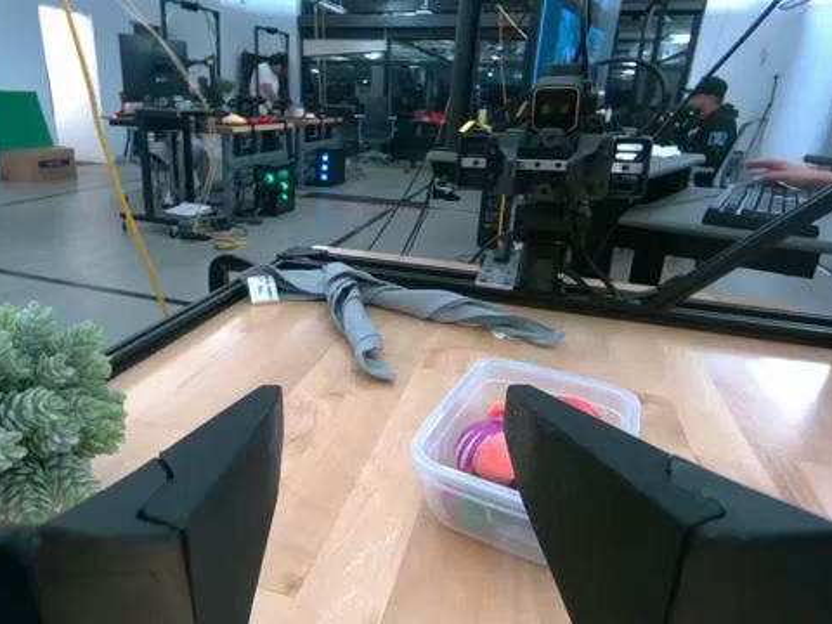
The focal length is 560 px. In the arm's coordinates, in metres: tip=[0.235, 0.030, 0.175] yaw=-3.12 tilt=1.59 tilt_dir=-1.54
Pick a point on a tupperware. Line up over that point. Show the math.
Tupperware: pixel (479, 493)
Spot straight below the gripper: below the picture
Error right in the picture ≈ 0.066 m
Error up in the picture ≈ 0.164 m
Picture right, in the arm's axes = (cos(yaw), sin(yaw)) = (cos(-3.12), sin(-3.12)) = (-1.000, -0.022)
Picture up, in the arm's axes = (-sin(yaw), cos(yaw)) = (0.022, -1.000)
Move = error right · picture right + error up · picture up = 0.066 · (-1.000, -0.022) + 0.164 · (0.022, -1.000) = (-0.062, -0.165) m
New position = tip + move = (0.235, 0.030) + (-0.062, -0.165) = (0.173, -0.135) m
Distance to move = √((-0.062)² + (-0.165)²) = 0.176 m
Lined up already (within 0.02 m)? 0.176 ≥ 0.02, so no
